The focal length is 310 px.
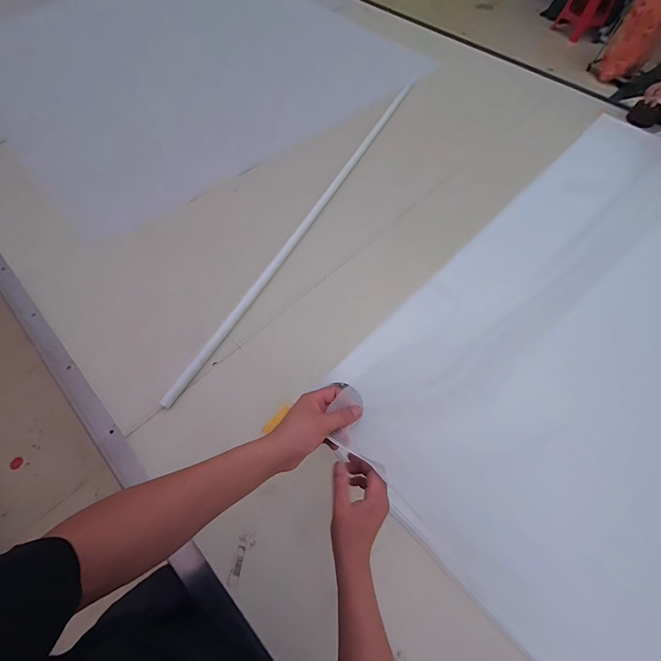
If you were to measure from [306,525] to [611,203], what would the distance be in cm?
121.9

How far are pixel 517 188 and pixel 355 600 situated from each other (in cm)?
116.7

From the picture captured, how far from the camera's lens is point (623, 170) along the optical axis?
3.296 ft

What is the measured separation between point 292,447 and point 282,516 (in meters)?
0.29

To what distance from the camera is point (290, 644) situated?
52.2 cm

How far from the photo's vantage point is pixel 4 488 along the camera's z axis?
128.1cm

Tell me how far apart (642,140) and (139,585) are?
1.89 m

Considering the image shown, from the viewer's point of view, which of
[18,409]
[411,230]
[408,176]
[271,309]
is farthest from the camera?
[18,409]

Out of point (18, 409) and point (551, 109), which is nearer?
point (551, 109)

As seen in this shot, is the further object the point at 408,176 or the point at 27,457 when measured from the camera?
the point at 27,457

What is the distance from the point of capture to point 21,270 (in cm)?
103.9

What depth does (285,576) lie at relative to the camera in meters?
0.57

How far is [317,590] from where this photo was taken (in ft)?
1.88

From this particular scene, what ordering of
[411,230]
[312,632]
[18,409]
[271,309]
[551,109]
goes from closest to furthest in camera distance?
1. [312,632]
2. [271,309]
3. [411,230]
4. [551,109]
5. [18,409]

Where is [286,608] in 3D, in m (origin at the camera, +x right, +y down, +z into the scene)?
(-0.077, 0.496, 0.546)

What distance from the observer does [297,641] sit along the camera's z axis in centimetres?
52.6

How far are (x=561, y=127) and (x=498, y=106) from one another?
0.28m

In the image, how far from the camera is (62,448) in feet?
4.48

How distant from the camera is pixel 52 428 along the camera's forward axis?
1374mm

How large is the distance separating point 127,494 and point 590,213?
124.6cm

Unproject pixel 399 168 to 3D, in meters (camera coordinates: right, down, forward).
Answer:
(0.233, -0.551, 1.042)

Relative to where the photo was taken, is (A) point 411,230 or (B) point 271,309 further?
(A) point 411,230

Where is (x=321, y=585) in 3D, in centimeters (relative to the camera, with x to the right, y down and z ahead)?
(-1.8, 48.1, 57.8)
